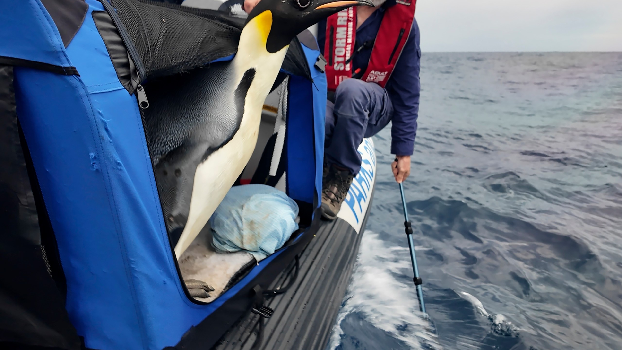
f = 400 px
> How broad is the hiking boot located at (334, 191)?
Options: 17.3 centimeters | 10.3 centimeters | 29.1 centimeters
10.3 centimeters
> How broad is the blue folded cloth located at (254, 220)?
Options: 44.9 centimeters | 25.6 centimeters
25.6 centimeters
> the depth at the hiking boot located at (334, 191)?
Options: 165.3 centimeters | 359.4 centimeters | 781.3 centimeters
165.3 centimeters
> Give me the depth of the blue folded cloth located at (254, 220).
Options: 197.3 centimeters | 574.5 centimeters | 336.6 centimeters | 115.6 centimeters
115.6 centimeters
